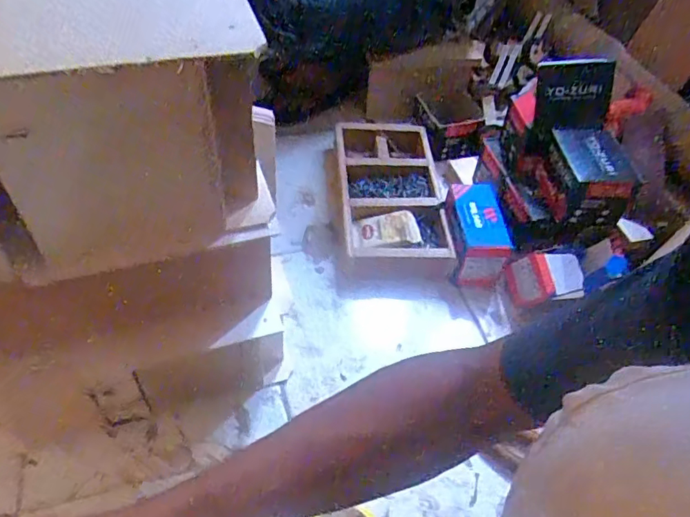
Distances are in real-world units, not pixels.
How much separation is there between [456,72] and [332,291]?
506 millimetres

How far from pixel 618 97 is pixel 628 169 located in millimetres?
155

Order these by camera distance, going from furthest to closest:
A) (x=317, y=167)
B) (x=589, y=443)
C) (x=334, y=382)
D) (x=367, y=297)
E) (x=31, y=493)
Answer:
(x=317, y=167), (x=367, y=297), (x=334, y=382), (x=31, y=493), (x=589, y=443)

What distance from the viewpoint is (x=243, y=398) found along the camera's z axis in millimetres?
670

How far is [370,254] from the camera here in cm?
78.1

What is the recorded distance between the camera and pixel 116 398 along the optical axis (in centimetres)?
59.4

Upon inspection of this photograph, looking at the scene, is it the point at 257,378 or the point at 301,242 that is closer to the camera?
the point at 257,378

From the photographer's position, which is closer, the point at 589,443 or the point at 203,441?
the point at 589,443

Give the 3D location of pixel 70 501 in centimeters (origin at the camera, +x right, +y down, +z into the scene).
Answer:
(-30.2, 26.8, 58.4)

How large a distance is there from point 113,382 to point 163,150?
0.336 meters

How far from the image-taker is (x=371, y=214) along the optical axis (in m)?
0.852

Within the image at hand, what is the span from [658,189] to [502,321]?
0.280m

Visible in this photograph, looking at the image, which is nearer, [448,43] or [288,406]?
[288,406]

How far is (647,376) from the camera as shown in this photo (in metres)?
0.238

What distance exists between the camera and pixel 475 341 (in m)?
0.800

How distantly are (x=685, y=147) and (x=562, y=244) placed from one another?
0.663 feet

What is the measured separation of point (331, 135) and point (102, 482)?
2.239 ft

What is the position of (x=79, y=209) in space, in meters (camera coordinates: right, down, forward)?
(-0.189, -0.035, 0.376)

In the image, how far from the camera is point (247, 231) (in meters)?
0.445

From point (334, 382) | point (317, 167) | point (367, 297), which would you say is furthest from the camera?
point (317, 167)

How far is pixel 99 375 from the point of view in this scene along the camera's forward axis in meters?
0.587

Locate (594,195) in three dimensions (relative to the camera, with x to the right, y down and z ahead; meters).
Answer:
(0.341, -0.086, 0.726)

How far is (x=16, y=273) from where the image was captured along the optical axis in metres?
0.385
